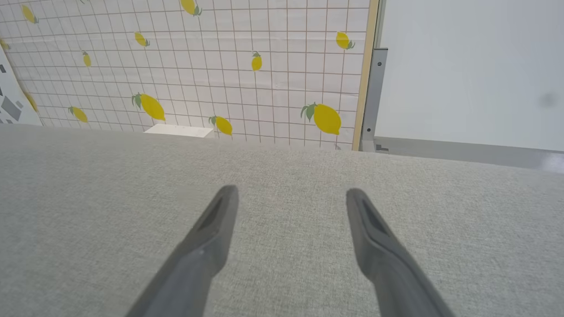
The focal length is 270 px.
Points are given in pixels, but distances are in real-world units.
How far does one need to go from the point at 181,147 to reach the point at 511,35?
0.932m

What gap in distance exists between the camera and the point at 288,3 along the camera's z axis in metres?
0.687

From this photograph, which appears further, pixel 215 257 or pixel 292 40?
pixel 292 40

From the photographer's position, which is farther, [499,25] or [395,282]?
[499,25]

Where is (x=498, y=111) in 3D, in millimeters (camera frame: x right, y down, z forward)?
(684, -149, 856)

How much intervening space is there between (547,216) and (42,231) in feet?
1.274

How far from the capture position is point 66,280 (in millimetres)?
161

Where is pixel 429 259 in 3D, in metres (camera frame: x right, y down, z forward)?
(0.094, 0.065, 0.172)

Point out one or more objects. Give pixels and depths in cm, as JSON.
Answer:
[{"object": "lemon-patterned grid panel", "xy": [204, 54], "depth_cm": 80.4}, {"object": "plain white wall", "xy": [509, 54], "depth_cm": 77.8}]

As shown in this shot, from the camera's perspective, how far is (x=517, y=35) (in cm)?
75.2

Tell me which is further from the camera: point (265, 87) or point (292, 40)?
point (265, 87)

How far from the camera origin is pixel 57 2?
2.714ft

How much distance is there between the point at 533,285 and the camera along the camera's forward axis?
15.3 centimetres

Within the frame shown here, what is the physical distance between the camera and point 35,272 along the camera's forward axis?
16.6 centimetres

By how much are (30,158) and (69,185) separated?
105 mm

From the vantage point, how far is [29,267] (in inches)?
6.67

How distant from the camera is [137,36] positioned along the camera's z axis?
82.4 cm

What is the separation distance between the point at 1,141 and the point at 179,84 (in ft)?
1.841
